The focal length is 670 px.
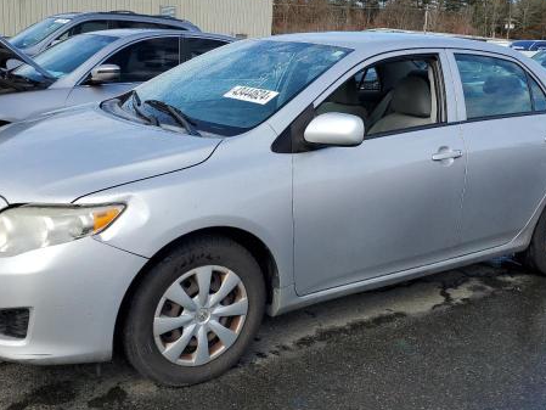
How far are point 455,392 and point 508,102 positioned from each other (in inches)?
79.1

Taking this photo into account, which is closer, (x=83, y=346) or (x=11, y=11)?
(x=83, y=346)

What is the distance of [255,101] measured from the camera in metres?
3.47

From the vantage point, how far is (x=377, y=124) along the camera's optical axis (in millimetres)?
3931

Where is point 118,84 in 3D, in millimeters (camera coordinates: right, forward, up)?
(-1439, 6238, 1122)

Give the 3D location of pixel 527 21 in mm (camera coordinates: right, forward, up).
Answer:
(29534, 78043, 21348)

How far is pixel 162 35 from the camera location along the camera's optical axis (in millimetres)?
6750

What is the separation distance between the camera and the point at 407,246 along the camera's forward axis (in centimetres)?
376

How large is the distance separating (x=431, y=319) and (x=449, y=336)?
24cm

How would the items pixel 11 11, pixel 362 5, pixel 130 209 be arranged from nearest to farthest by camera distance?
pixel 130 209, pixel 11 11, pixel 362 5

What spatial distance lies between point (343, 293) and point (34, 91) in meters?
3.53

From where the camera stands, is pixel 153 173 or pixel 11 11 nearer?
pixel 153 173

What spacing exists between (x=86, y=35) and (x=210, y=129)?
4202 mm

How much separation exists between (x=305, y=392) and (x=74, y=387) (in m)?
1.06

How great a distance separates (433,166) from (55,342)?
7.19 feet

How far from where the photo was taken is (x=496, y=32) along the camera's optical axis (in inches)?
3048

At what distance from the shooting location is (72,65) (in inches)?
249

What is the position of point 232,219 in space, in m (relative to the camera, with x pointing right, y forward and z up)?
(-0.18, 2.98, -0.06)

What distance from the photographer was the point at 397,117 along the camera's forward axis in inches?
158

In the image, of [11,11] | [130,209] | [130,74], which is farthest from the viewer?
[11,11]

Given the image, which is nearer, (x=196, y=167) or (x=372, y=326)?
(x=196, y=167)

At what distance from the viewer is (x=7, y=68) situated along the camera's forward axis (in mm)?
6261

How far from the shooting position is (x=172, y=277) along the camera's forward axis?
289 cm
